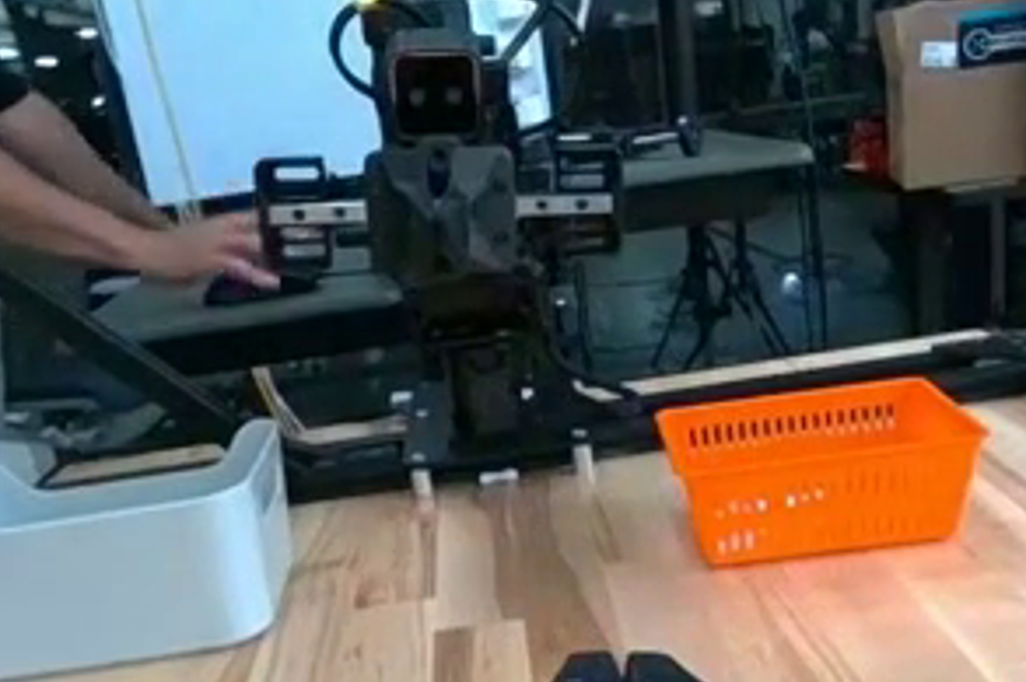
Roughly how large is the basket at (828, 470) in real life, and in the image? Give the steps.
True size ≈ 13.9 cm
Edges: (685, 489), (973, 453)
Apparent size = √((973 - 685)² + (489 - 453)²) = 290 px
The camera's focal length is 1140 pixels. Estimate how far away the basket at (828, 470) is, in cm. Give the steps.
Distance = focal length · true size / apparent size = 1140 · 13.9 / 290 = 54.6 cm
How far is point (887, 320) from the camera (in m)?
3.486
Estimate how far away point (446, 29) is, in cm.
56.5
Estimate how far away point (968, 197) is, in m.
2.344
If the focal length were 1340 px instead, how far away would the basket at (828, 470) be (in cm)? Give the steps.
Distance = focal length · true size / apparent size = 1340 · 13.9 / 290 = 64.2 cm
